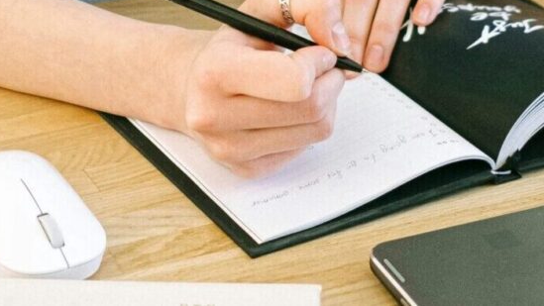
What's the depth to the lined page @ (x=329, y=165) (inches)? A rough figure will do. -> The camera is 36 inches from the lined page @ (x=329, y=165).
Give me the range from the camera to the open notebook. Report lengths in inches. A rough figure will do. -> 38 inches from the camera.
How far are the open notebook @ (x=447, y=116) and the writing pencil @ (x=219, y=12) from each other (inches)? A rough figure will do. -> About 5 inches.
Measure how far point (x=170, y=129) and the lined page @ (x=329, y=165) are from each other. Report lengths in inches. A rough figure will do. -> approx 4 inches
